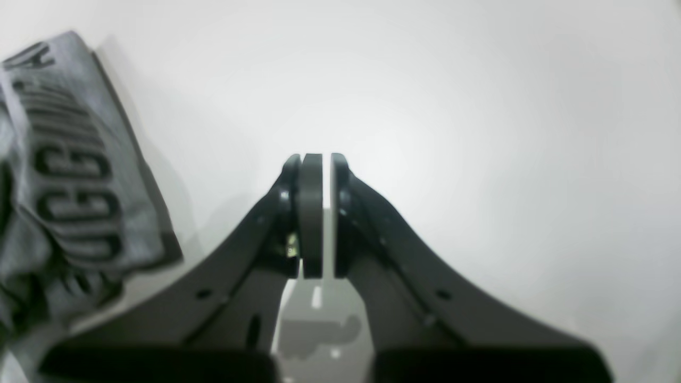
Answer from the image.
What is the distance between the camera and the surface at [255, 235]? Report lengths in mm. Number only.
77
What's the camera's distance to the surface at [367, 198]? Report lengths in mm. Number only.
89
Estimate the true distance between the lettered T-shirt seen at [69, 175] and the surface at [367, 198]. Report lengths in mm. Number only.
163
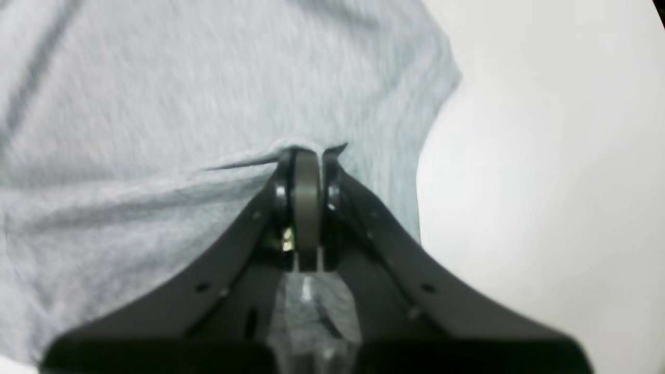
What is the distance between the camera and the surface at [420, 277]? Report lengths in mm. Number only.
61
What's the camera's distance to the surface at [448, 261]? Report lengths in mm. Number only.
179
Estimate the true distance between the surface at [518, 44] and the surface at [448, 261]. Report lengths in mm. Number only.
164
